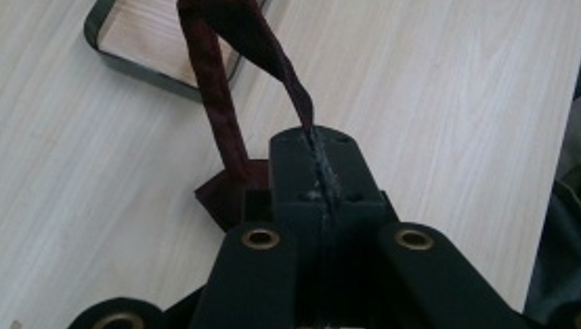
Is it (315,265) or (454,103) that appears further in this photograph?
(454,103)

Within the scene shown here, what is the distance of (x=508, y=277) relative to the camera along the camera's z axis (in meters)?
0.31

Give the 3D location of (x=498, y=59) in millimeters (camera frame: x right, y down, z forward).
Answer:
(152, -78, 337)

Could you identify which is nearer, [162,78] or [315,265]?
[315,265]

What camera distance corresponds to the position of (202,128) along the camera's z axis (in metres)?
0.30

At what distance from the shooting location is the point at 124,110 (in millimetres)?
293

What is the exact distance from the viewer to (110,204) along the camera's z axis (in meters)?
0.28

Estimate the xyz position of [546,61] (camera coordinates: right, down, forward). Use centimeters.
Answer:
(19.0, -7.7, 34.2)

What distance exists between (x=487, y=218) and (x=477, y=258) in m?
0.03

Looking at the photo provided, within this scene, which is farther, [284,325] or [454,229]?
[454,229]

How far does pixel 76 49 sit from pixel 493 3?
308 mm

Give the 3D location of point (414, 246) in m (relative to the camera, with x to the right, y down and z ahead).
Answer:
(0.019, 0.013, 0.074)

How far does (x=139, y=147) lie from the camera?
0.29m

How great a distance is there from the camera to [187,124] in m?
0.30

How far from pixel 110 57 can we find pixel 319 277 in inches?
9.38

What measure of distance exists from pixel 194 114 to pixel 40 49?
113 millimetres

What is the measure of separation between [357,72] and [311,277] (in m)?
0.25

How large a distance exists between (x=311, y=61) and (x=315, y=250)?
0.25 m

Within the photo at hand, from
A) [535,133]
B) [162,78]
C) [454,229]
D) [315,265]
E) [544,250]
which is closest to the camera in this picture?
[315,265]

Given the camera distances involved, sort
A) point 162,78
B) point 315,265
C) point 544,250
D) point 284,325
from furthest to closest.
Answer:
point 544,250
point 162,78
point 315,265
point 284,325

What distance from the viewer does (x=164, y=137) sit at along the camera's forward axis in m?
0.29

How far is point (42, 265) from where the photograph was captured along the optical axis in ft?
0.88

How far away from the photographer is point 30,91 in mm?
286
